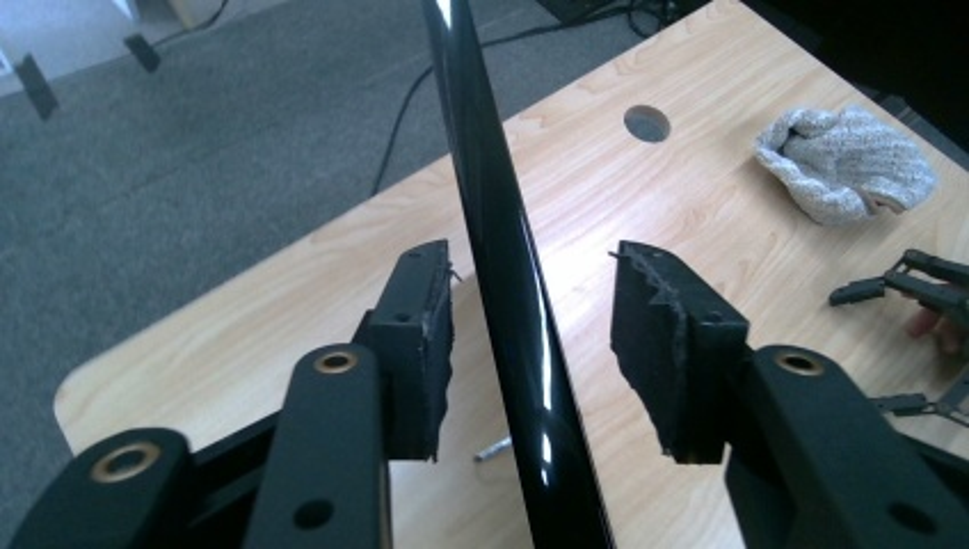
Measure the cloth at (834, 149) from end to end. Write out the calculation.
Actual span: about 11.1 cm
Edge pixels: (800, 111), (885, 206)
Apparent span = sqrt((885 - 800)^2 + (206 - 111)^2) = 127 px
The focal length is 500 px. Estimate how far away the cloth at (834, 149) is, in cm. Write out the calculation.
Depth = focal length * actual span / apparent span = 500 * 11.1 / 127 = 43.7 cm
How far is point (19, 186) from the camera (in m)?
1.074
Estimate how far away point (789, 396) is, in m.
0.064
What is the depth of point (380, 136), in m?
1.250
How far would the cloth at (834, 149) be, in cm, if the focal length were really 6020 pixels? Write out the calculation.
Depth = focal length * actual span / apparent span = 6020 * 11.1 / 127 = 526.2 cm
